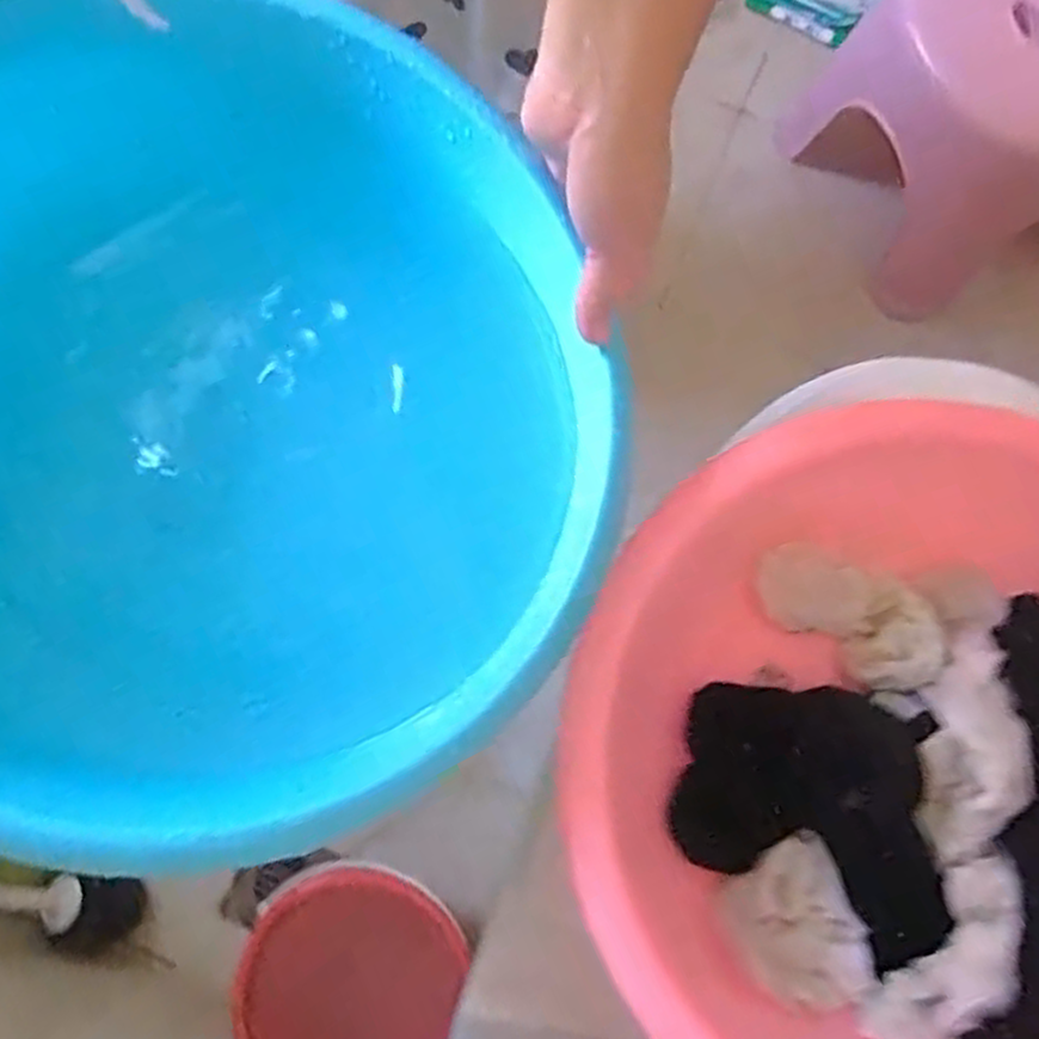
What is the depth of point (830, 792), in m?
0.504
